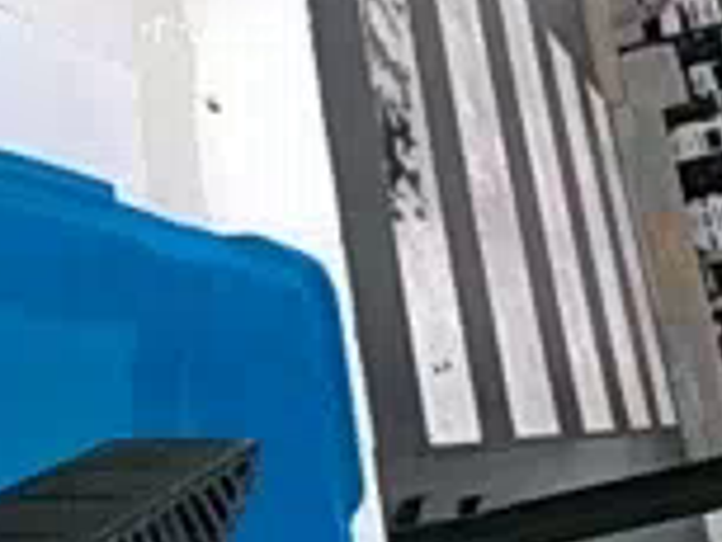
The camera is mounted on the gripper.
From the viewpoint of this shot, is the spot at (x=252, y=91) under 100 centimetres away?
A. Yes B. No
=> A
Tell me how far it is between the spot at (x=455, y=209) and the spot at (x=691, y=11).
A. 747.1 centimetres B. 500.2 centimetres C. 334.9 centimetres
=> B
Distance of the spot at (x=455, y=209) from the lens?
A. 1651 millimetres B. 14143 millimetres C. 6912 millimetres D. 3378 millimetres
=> D
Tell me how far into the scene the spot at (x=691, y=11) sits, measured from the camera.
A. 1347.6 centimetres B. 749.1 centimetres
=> B
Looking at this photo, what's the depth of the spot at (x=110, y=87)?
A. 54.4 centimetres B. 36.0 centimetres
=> A
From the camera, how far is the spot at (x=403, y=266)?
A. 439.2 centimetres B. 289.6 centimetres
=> B
